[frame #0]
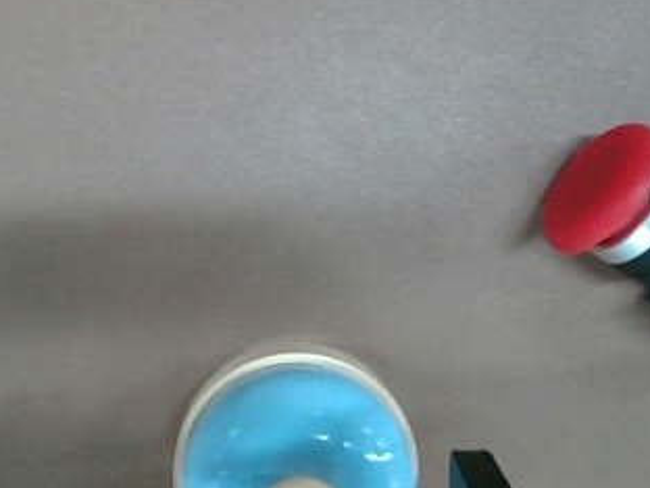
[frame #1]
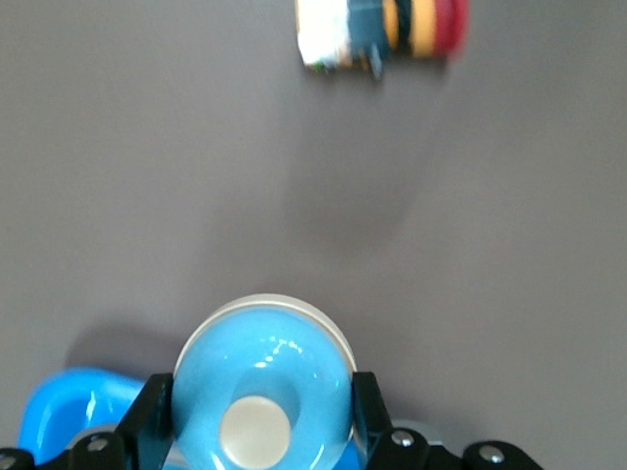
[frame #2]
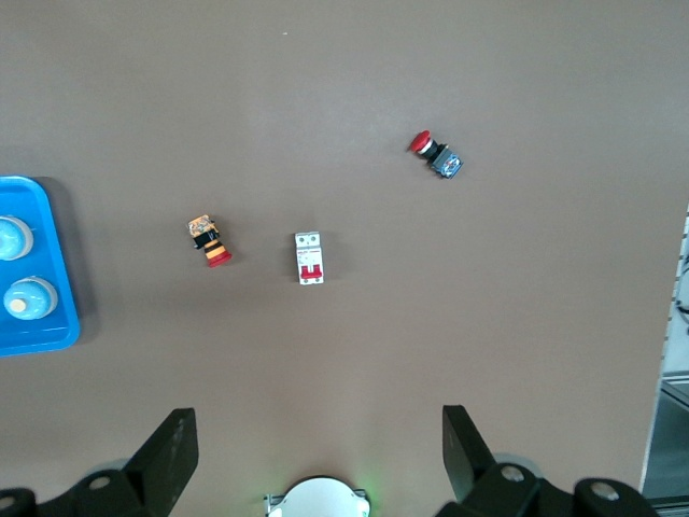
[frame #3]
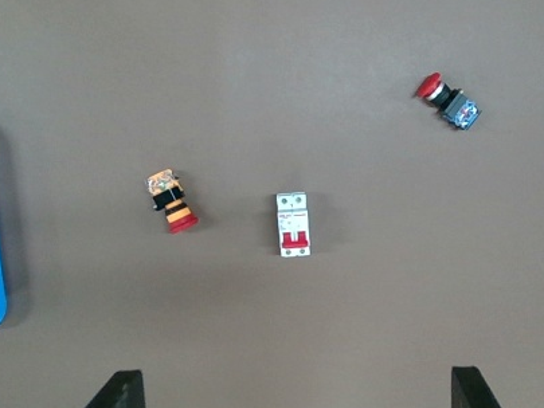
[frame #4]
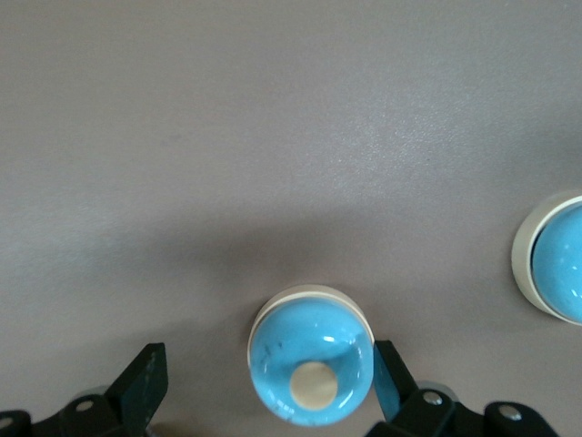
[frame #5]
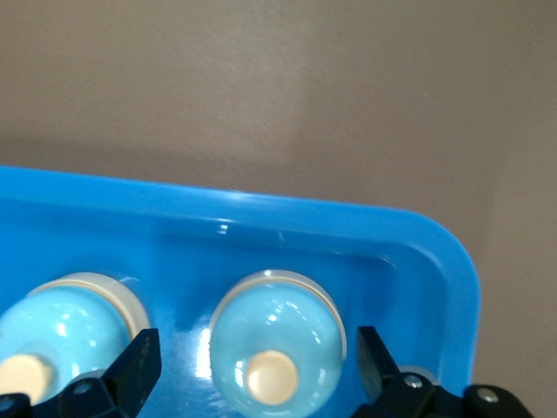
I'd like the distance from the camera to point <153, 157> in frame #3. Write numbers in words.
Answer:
Sixty-eight centimetres
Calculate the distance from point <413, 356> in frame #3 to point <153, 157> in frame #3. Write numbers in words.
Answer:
Forty-four centimetres
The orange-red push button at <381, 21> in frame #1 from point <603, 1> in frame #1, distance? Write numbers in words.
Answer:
Twelve centimetres
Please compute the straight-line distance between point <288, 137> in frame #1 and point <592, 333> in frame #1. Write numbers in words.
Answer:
Twenty-one centimetres
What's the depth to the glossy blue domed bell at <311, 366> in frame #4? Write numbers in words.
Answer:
Fifteen centimetres
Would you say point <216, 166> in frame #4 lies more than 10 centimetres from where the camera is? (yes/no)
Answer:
Yes
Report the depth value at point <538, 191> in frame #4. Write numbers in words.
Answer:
Eighteen centimetres
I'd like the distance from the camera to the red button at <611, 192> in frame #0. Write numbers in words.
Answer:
Twenty centimetres
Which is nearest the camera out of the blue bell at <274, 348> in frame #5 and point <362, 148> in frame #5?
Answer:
The blue bell at <274, 348> in frame #5
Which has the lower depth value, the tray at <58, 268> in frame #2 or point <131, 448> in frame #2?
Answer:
The tray at <58, 268> in frame #2
